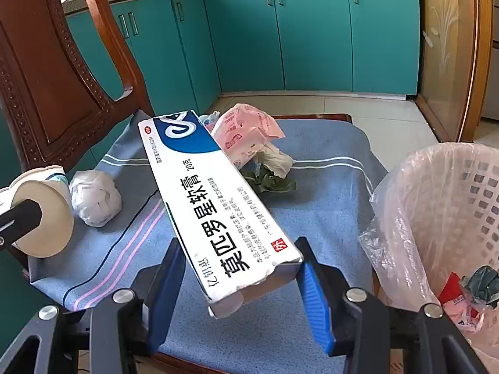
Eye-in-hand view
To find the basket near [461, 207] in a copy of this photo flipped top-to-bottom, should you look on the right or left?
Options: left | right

right

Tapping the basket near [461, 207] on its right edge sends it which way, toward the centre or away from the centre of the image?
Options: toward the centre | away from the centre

toward the centre

